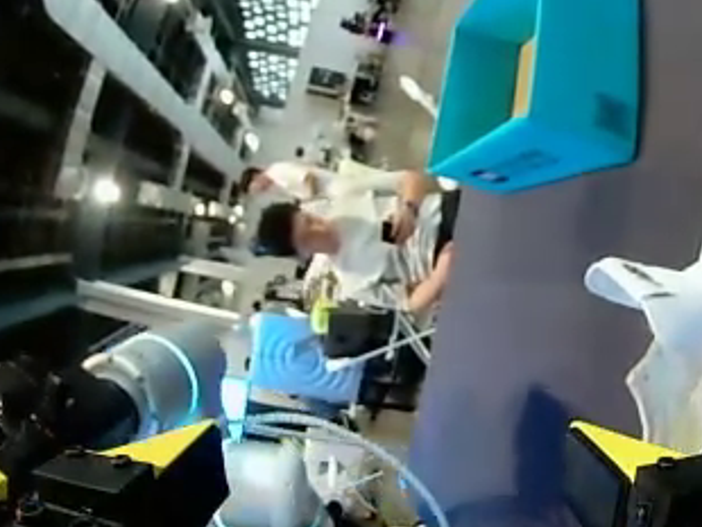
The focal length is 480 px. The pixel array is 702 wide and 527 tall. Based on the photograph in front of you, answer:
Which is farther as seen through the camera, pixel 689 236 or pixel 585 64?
pixel 585 64

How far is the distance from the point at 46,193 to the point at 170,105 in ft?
9.167

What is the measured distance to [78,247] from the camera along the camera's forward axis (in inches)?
262.53

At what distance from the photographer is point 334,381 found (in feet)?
10.596

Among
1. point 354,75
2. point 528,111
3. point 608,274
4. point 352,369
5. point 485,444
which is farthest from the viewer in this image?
point 354,75

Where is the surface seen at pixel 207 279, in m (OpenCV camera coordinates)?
(-2.423, 0.268, 7.778)

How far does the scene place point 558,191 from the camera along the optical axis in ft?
1.979

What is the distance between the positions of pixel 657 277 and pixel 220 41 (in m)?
9.123

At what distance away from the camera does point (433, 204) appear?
5.379 ft

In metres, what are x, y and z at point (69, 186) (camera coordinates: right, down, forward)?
(-4.266, -1.126, 6.219)

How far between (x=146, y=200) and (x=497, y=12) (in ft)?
25.678

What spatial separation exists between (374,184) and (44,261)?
20.471 ft

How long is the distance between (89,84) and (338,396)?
5.862 m

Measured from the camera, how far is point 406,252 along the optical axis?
5.514ft

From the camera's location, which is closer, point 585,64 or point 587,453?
point 587,453

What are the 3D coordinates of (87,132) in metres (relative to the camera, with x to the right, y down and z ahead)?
(-4.022, -1.940, 6.229)

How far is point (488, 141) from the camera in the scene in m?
0.521

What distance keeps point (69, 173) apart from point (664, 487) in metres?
7.564

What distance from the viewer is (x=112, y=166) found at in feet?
22.990

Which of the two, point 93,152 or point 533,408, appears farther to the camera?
point 93,152

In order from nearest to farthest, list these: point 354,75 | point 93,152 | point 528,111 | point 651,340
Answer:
1. point 651,340
2. point 528,111
3. point 93,152
4. point 354,75

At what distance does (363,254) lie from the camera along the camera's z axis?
5.697 feet

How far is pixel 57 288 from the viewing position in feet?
20.853
